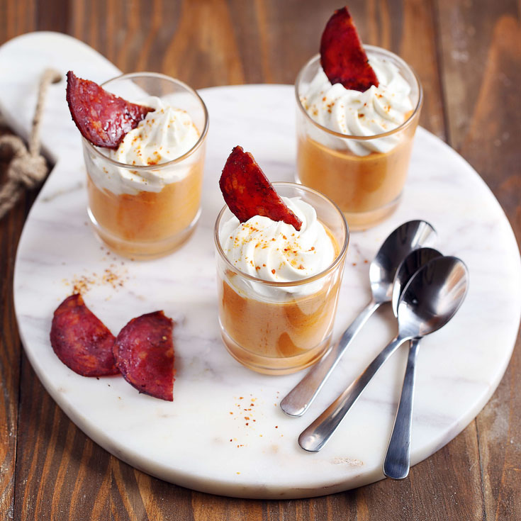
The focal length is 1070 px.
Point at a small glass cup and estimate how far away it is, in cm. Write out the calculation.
Pixel: (281, 305)
Edge pixels: (254, 369), (320, 193)
Size in pixels = √((320 - 254)² + (369 - 193)²) = 188 px
Physical size ≈ 8.1 cm
Distance from the camera = focal length · physical size / size in pixels = 1070 · 8.1 / 188 = 46.1 cm
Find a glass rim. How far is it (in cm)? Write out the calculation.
Pixel: (301, 280)
Edge pixels: (219, 254), (349, 234)
Size in pixels = √((349 - 219)² + (254 - 234)²) = 132 px
Physical size ≈ 5.4 cm
Distance from the camera = focal length · physical size / size in pixels = 1070 · 5.4 / 132 = 43.8 cm
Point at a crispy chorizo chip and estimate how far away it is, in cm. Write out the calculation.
Pixel: (147, 354)
Edge pixels: (142, 315), (154, 396)
Size in pixels = √((154 - 142)² + (396 - 315)²) = 82 px
Physical size ≈ 3.7 cm
Distance from the camera = focal length · physical size / size in pixels = 1070 · 3.7 / 82 = 48.3 cm
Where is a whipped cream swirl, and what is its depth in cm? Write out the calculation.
Pixel: (361, 107)
Edge pixels: (306, 110), (411, 105)
Size in pixels = √((411 - 306)² + (110 - 105)²) = 105 px
Physical size ≈ 4.9 cm
Distance from the camera = focal length · physical size / size in pixels = 1070 · 4.9 / 105 = 49.9 cm
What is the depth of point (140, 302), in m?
0.51
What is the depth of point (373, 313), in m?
0.51
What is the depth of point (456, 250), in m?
0.53
